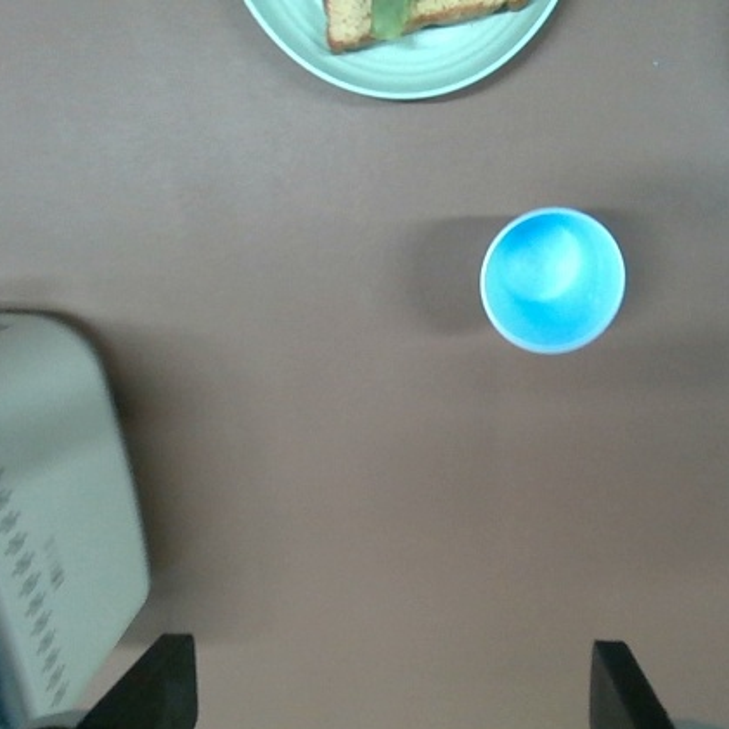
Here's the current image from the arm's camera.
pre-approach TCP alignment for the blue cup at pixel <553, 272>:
right: 8 cm, up: 13 cm
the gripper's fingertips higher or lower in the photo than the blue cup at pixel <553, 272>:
lower
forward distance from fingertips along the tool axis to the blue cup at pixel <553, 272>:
28 cm
